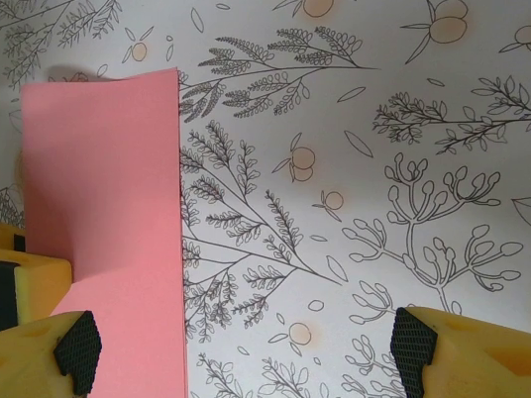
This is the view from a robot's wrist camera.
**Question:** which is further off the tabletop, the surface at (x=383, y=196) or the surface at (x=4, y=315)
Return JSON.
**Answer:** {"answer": "surface at (x=4, y=315)"}

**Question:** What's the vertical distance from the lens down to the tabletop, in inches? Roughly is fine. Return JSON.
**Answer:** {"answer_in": 6}

